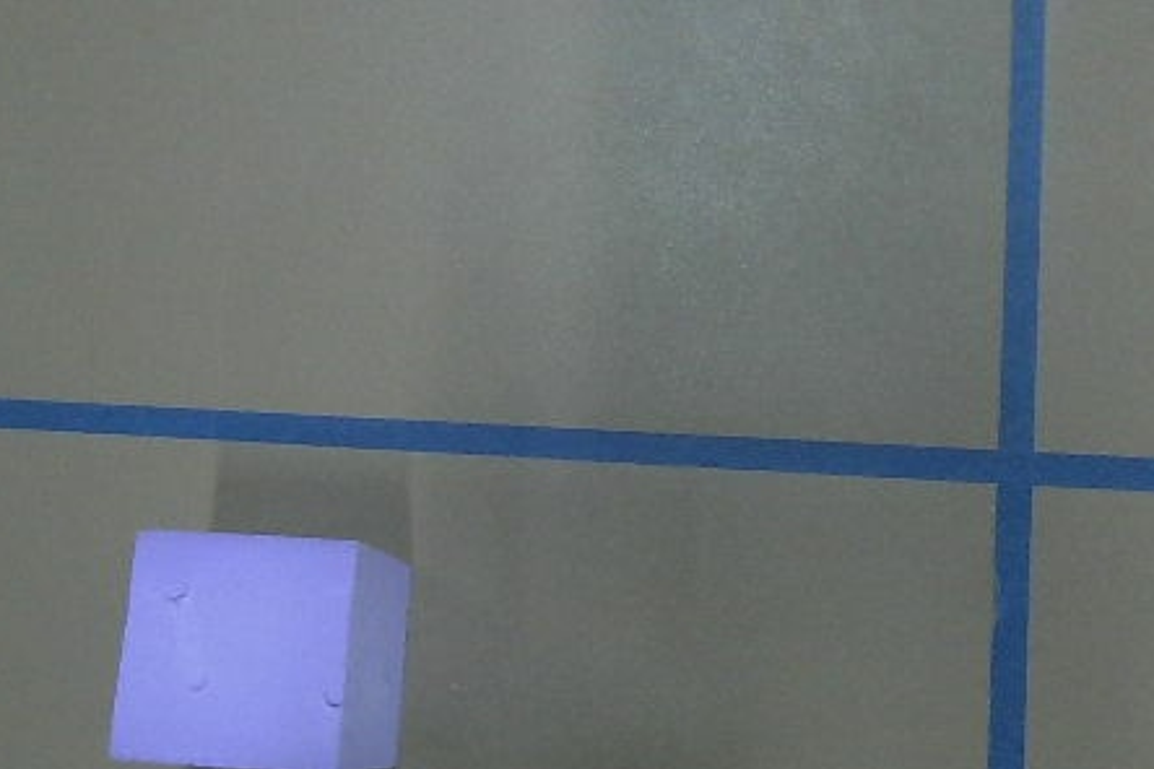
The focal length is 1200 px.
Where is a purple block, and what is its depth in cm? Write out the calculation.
Location: (266, 640)
Edges: (252, 767), (270, 536)
Span in the image = √((270 − 252)² + (767 − 536)²) = 232 px
True span ≈ 5.8 cm
Distance = focal length × true span ÷ span in the image = 1200 × 5.8 ÷ 232 = 30.0 cm
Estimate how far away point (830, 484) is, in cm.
36.7
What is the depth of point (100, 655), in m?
0.378
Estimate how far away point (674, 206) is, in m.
0.379
